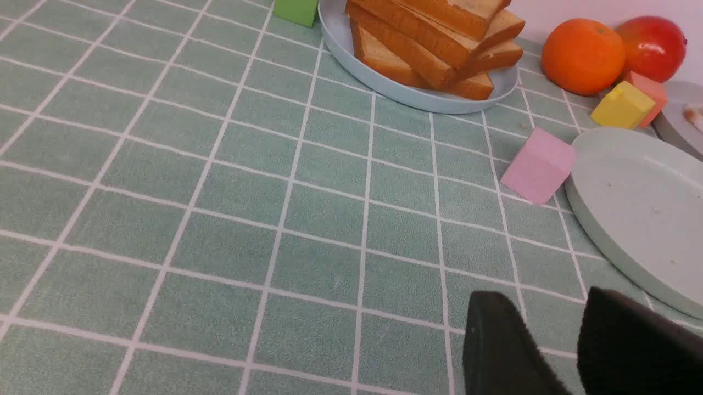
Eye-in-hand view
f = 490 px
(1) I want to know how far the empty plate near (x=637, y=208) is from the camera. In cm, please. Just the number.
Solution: 38.4
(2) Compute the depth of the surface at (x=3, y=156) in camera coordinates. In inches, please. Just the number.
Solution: 10.2
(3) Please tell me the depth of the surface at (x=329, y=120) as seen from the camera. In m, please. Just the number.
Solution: 0.361
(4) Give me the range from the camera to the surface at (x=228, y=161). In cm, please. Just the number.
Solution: 30.5
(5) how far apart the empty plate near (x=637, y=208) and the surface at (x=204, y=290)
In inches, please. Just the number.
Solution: 12.9
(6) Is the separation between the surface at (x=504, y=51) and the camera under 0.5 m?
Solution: yes
